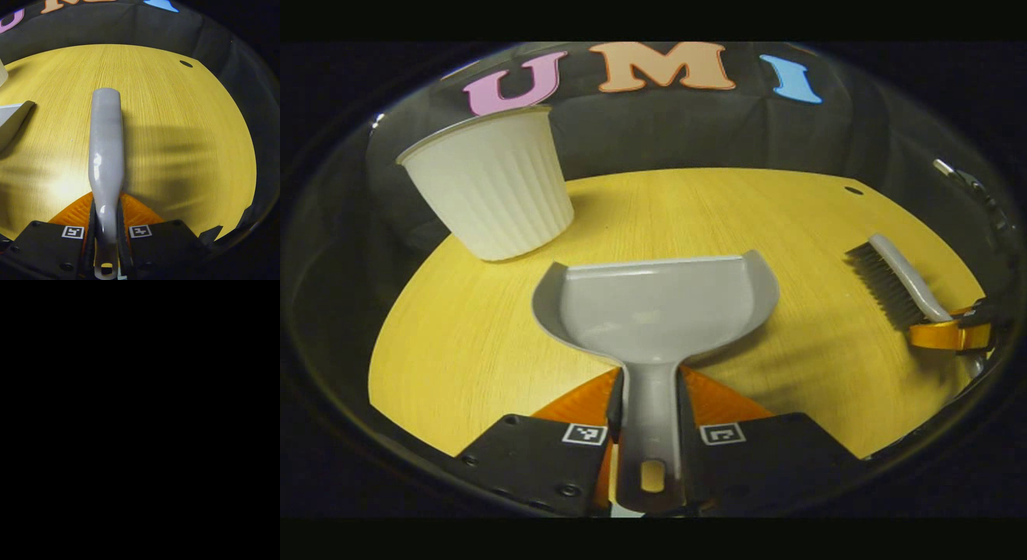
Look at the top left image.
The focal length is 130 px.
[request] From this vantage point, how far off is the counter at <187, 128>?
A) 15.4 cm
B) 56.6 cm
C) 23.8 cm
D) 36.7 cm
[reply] C)
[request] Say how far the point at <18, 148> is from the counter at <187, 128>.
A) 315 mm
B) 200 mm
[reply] A)
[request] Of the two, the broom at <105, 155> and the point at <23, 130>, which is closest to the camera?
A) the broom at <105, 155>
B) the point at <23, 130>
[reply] A)
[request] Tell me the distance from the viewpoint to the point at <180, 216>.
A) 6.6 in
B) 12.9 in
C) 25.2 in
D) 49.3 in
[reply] A)
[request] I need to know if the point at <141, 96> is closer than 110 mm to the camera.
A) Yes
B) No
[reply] B)
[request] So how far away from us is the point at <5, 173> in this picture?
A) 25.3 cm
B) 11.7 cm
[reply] B)
